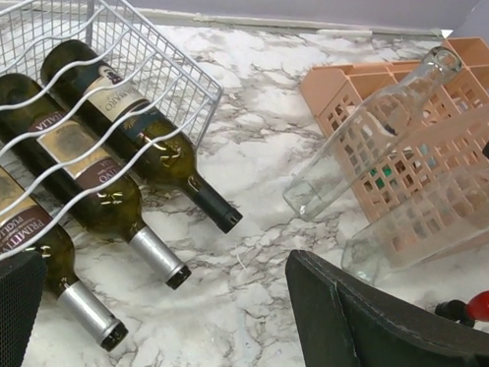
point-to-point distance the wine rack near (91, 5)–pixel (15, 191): 24.8 cm
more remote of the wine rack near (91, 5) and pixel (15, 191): the wine rack near (91, 5)
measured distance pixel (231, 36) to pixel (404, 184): 36.3 cm
